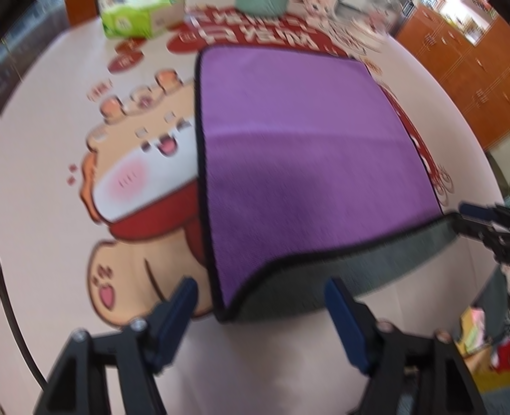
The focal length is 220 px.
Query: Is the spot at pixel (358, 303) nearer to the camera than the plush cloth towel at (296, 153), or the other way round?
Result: The spot at pixel (358, 303) sits closer.
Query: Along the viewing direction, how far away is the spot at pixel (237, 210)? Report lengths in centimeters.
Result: Somewhere near 17.0 cm.
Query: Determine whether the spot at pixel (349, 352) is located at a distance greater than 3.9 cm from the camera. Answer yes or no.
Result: Yes
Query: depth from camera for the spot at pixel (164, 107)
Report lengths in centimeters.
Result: 20.3 cm from the camera.
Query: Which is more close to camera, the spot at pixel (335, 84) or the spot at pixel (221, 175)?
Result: It's the spot at pixel (221, 175).
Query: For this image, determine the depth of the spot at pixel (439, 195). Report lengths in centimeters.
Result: The depth is 23.5 cm.
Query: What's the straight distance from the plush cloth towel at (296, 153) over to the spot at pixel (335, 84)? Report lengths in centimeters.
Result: 15.6 cm
